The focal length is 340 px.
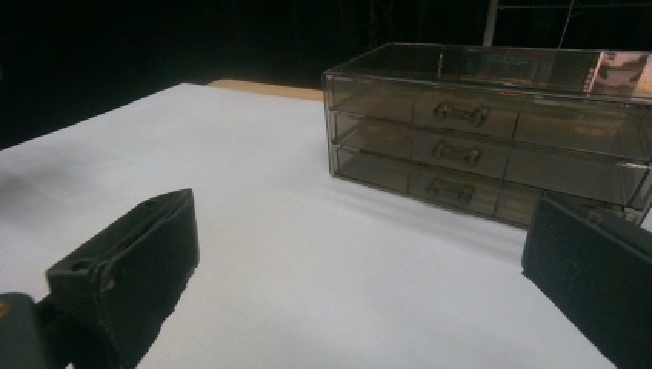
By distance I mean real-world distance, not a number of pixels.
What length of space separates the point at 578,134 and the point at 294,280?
0.671 ft

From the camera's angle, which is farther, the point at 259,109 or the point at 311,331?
the point at 259,109

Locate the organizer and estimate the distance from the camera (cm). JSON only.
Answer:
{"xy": [492, 131], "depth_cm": 23.0}

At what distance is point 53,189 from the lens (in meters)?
0.363

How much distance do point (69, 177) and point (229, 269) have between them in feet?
0.901

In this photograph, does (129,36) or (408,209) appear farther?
(129,36)

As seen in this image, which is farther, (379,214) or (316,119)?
(316,119)

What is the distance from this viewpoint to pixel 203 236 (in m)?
0.279

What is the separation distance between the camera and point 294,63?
5.029 ft

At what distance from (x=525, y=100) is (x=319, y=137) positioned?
0.244 meters

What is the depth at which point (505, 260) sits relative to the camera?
0.230 meters

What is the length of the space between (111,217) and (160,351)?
6.63 inches

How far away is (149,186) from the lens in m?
0.352

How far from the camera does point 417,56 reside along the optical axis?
1.168 feet

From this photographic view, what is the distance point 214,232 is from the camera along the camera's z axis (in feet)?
0.925

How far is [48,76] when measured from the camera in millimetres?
760

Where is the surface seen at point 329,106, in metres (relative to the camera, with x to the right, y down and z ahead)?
(0.004, -0.069, 0.297)

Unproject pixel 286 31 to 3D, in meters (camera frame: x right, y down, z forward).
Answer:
(-0.170, -0.670, 1.463)
